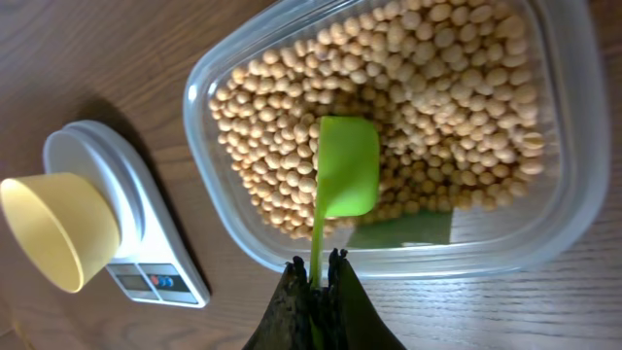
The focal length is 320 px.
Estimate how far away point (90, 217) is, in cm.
27.8
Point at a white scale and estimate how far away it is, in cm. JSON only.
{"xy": [87, 151], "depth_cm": 28.3}
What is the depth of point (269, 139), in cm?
15.8
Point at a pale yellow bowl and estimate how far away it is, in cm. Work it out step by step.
Pixel: (59, 215)
Opposite edges: (24, 177), (100, 269)
Span in the image = sqrt((100 - 24)^2 + (269 - 177)^2) = 119 px
True span ≈ 10.2 cm
Distance from the camera = focal length * true span / span in the image = 320 * 10.2 / 119 = 27.4 cm
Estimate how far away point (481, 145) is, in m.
0.121
